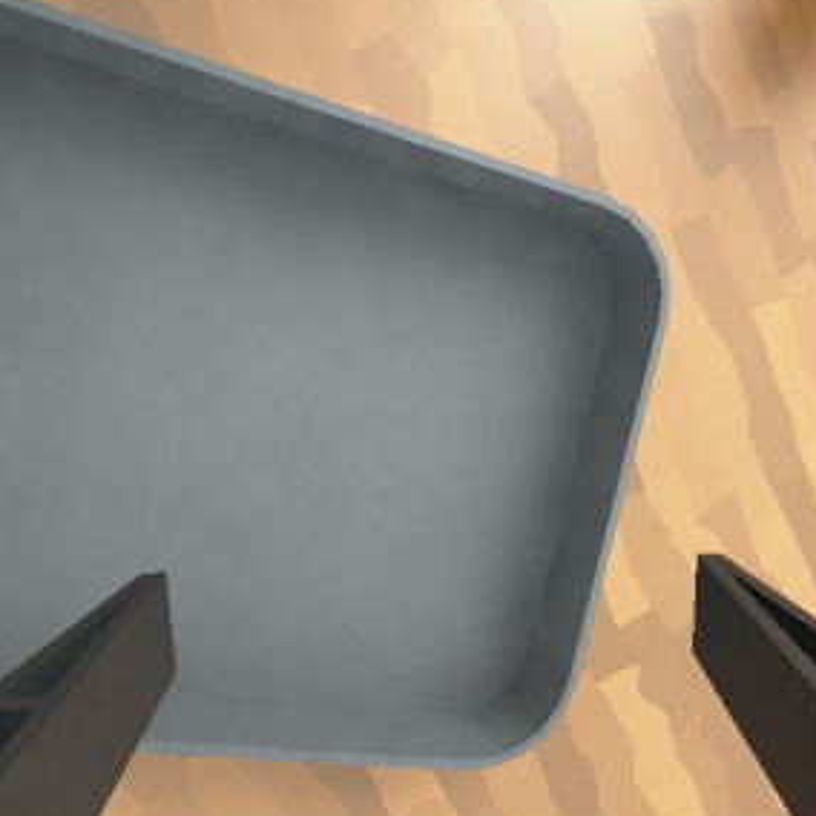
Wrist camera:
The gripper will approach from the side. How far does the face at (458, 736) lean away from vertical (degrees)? 0
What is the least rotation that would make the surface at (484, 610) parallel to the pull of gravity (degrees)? 90
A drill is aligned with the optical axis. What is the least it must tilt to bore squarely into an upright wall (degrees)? 73
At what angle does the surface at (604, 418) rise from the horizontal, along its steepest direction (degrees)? 90
